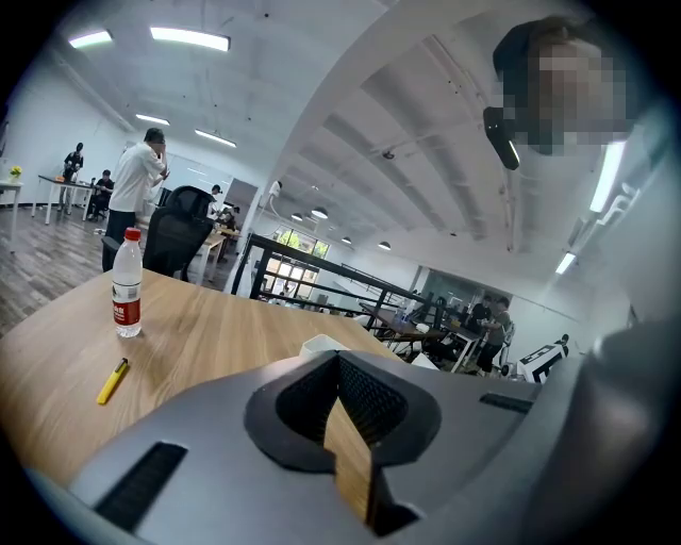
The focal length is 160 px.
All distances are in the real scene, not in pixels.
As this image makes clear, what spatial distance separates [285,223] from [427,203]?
4.289m

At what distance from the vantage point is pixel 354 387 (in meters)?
0.079

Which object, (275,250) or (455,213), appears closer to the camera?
(275,250)

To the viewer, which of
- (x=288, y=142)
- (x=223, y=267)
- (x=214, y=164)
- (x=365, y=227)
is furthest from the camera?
(x=365, y=227)

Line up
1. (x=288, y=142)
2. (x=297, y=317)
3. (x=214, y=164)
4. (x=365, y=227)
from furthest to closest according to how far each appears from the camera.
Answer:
(x=365, y=227) → (x=214, y=164) → (x=288, y=142) → (x=297, y=317)

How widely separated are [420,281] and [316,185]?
14.971 feet

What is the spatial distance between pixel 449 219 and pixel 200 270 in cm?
549.6

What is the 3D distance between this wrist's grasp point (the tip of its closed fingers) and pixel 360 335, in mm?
714

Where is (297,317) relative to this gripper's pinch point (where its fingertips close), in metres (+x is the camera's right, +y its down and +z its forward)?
(-0.188, 0.144, 0.577)

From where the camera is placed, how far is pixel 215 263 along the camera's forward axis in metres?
2.065

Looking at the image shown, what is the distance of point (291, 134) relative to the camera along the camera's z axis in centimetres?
136.3

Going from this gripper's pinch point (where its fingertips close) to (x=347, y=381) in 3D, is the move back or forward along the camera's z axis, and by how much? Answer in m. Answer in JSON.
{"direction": "back", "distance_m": 0.023}

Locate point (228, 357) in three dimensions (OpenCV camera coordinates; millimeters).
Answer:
(-258, 198, 309)

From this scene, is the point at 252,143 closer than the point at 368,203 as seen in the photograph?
Yes

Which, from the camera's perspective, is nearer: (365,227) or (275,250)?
(275,250)

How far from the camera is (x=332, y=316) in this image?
88.1 cm

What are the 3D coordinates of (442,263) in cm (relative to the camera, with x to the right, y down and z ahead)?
(323.5, -30.9, 447.3)

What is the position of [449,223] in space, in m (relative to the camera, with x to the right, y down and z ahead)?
(3.289, -1.489, 4.062)

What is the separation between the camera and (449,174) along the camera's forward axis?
8.093 feet

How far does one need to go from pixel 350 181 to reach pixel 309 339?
14.590 ft

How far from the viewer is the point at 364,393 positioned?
0.072m

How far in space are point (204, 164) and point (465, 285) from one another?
27.479 ft

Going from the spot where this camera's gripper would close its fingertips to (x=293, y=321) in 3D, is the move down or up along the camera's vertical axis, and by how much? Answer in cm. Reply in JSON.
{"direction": "down", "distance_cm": 14.7}

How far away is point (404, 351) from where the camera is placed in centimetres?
225.5

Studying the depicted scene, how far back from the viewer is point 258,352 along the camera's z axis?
1.231 feet

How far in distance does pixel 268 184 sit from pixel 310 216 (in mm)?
2199

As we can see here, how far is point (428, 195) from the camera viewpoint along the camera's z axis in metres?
3.444
